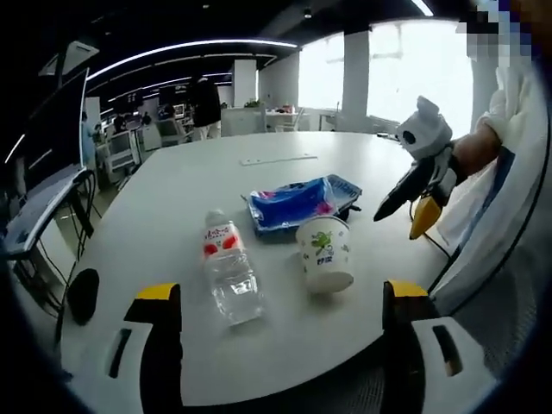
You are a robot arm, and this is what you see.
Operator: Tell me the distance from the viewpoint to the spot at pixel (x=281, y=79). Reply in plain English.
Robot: From where the picture was taken, the spot at pixel (x=281, y=79) is about 472 cm away.
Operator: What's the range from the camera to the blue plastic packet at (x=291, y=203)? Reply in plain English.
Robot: Looking through the camera, the blue plastic packet at (x=291, y=203) is about 30 cm away.
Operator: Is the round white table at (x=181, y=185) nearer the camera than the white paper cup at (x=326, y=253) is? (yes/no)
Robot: no
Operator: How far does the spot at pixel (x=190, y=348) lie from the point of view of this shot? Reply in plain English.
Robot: The spot at pixel (x=190, y=348) lies at roughly 13 cm from the camera.
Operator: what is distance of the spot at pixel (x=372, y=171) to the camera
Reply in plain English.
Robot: Seen from the camera, the spot at pixel (x=372, y=171) lies at a depth of 58 cm.
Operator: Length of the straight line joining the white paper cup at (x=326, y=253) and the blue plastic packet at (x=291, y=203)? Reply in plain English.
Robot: The white paper cup at (x=326, y=253) and the blue plastic packet at (x=291, y=203) are 13 cm apart.
